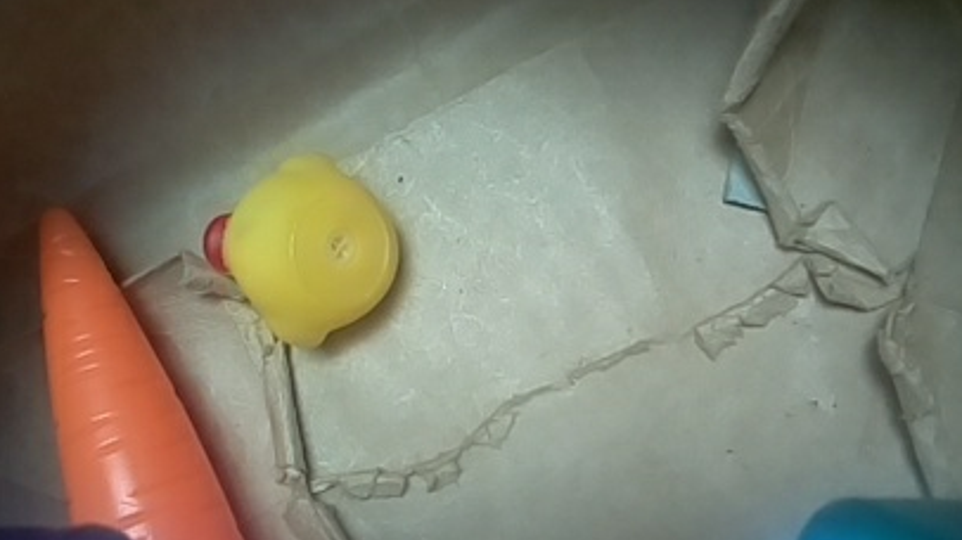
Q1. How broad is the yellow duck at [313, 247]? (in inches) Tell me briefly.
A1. 1.2 inches

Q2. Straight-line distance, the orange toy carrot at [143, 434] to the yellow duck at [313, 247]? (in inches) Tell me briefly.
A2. roughly 1.8 inches

